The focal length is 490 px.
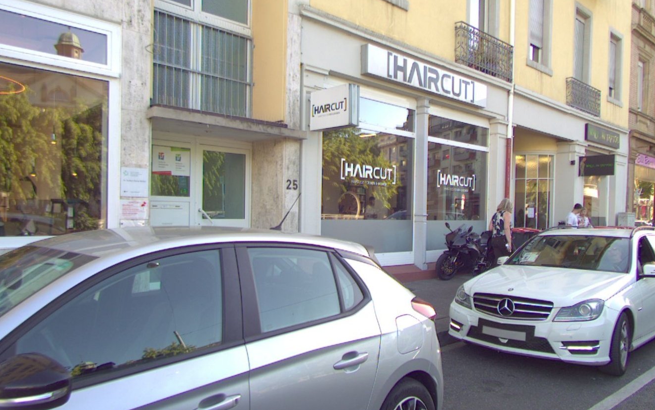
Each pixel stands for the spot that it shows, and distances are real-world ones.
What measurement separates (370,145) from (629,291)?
1149cm

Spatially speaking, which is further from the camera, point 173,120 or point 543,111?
point 543,111

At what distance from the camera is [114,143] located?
596 centimetres

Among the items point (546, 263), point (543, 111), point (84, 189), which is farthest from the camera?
point (543, 111)

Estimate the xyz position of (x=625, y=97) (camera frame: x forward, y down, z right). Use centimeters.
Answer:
(1807, -369, 1060)

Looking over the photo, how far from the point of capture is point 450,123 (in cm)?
1347

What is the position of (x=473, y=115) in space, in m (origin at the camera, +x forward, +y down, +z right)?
(11.75, -2.02, 3.41)

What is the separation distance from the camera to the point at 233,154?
8792mm

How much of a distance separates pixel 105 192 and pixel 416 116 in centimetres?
645

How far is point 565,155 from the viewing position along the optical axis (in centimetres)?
1565

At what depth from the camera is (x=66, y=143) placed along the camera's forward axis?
796cm

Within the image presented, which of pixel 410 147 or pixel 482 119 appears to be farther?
pixel 482 119

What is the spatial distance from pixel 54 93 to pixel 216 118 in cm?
384

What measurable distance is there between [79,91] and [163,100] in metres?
1.47

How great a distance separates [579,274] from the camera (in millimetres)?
5395

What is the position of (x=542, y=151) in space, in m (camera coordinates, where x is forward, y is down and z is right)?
(16.64, -1.69, 7.09)

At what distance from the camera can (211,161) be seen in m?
9.45

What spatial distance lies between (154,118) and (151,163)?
0.86 m

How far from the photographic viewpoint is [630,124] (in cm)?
1821

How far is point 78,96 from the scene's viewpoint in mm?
7521

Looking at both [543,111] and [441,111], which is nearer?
[441,111]

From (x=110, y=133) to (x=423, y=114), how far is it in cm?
633

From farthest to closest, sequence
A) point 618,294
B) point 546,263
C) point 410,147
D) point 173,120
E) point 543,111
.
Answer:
point 543,111 > point 410,147 > point 173,120 > point 546,263 > point 618,294
